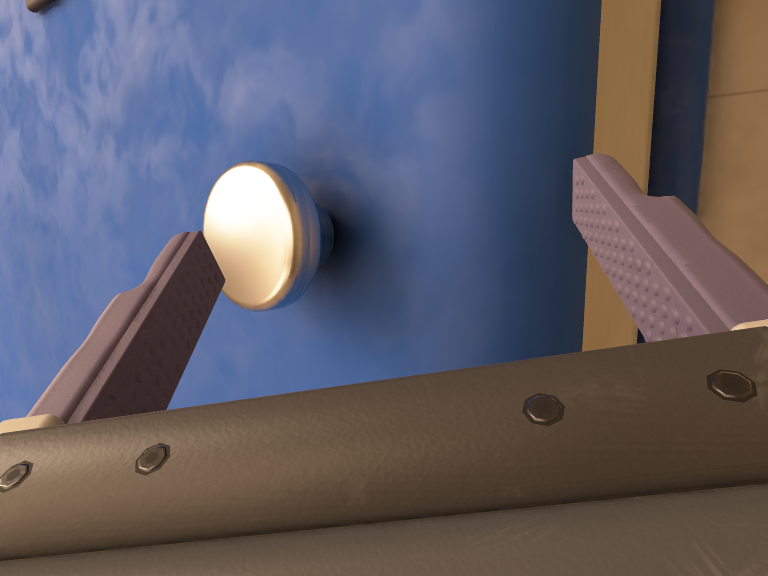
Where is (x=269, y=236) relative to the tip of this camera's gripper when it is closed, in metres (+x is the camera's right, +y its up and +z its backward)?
(-0.040, -0.001, -0.022)

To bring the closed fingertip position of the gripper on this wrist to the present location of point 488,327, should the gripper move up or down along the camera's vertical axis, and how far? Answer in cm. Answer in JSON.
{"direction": "down", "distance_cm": 3.3}

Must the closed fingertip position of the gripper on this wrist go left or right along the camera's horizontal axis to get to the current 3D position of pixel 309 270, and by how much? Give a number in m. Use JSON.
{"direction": "left", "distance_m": 0.026}

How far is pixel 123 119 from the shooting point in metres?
0.296

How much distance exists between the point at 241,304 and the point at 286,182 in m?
0.050

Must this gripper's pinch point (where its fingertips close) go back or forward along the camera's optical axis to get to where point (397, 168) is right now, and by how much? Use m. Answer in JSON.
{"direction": "forward", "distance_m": 0.030}

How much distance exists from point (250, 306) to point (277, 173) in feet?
0.164

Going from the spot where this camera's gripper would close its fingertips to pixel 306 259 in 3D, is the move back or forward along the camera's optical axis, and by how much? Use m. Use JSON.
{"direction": "forward", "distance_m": 0.020}

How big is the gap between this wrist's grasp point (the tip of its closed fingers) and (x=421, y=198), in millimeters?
31

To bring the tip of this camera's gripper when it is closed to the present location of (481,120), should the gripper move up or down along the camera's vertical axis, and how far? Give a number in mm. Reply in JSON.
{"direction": "up", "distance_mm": 36}

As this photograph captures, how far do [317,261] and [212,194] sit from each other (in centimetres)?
5.2

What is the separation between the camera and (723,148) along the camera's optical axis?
860 millimetres

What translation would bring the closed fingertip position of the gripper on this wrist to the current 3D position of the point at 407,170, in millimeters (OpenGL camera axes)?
(8, 23, -27)

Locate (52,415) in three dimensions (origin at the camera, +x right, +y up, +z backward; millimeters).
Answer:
(-62, -24, -92)

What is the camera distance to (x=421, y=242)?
7.01 inches

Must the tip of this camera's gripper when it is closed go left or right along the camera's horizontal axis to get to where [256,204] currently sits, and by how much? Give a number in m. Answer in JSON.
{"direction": "left", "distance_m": 0.045}

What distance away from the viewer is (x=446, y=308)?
0.582 feet

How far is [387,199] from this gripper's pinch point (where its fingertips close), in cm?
3.6

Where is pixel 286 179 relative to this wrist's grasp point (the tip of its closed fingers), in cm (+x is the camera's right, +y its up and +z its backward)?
(-3.4, 1.8, -2.0)

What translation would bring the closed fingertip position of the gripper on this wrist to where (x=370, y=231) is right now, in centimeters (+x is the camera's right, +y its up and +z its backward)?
(-0.5, 0.2, -4.0)
